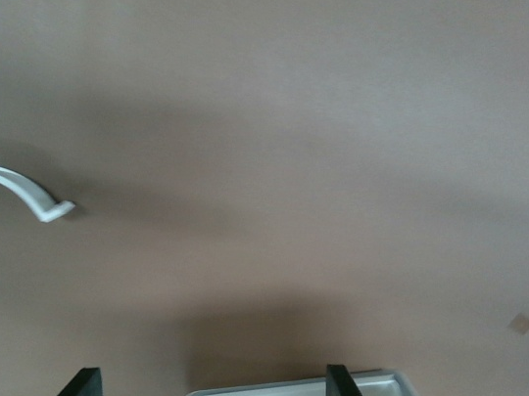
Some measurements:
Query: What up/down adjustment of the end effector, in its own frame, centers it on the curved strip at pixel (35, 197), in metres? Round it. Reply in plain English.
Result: The up/down offset of the curved strip at pixel (35, 197) from the tool axis, in the end effector's frame, is 0.08 m up.
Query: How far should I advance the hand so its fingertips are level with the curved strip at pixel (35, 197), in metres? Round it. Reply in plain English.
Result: The fingertips would draw even with the curved strip at pixel (35, 197) after a forward move of 0.23 m.
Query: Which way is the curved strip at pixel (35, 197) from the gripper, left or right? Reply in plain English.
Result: The curved strip at pixel (35, 197) is positioned to the gripper's left.
